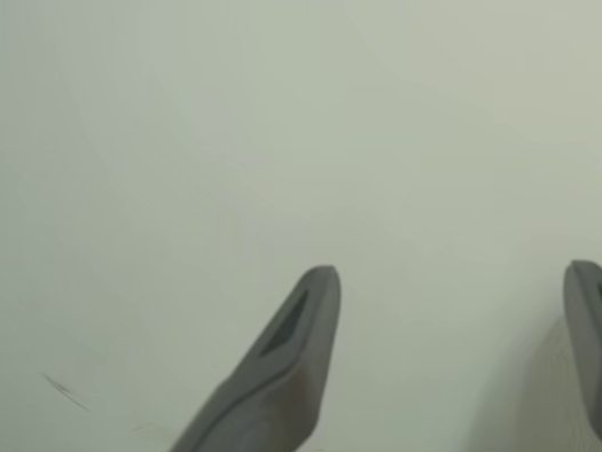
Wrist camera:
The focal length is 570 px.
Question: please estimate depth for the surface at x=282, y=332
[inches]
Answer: 3.6 in

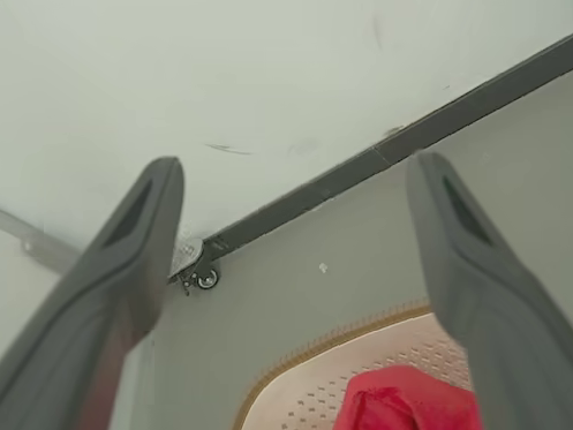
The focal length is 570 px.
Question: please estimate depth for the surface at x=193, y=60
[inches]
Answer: 24.8 in

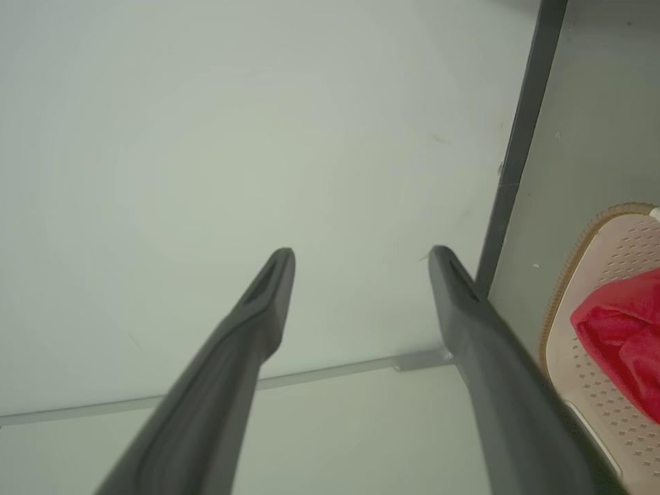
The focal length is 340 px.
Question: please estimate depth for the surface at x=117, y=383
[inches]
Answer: 32.4 in

